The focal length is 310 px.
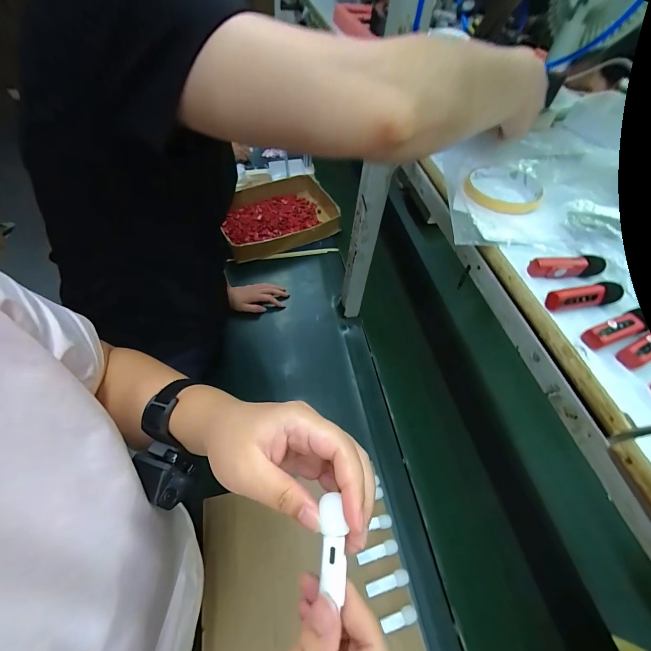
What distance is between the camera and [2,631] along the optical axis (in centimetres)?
15.3

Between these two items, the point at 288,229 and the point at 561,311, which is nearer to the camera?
the point at 561,311

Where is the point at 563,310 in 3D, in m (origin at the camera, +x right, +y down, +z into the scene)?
(0.193, -0.012, 0.252)

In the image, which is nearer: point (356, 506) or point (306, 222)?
point (356, 506)

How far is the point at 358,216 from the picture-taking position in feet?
1.903

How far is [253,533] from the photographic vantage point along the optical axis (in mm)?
483

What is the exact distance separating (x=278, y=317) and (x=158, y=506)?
59.5 centimetres

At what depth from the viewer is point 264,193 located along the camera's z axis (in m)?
1.056

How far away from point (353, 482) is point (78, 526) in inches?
6.82

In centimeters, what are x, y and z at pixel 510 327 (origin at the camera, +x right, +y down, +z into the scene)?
(17.7, 0.2, 29.6)

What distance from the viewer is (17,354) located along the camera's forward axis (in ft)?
0.580

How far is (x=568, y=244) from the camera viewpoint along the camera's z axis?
0.303 meters

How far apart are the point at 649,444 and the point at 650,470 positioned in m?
0.017

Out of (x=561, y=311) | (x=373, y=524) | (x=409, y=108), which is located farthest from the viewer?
(x=373, y=524)

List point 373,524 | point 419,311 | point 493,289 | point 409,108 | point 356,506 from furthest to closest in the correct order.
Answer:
point 419,311 → point 373,524 → point 493,289 → point 409,108 → point 356,506

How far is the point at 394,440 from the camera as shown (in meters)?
0.655

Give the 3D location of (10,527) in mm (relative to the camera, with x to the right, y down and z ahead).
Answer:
(-165, 106, 162)

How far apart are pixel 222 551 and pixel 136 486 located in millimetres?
325

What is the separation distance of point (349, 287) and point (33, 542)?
604 millimetres

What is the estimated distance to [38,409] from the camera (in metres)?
0.186

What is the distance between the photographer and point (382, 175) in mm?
494

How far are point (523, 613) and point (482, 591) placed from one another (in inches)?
3.12
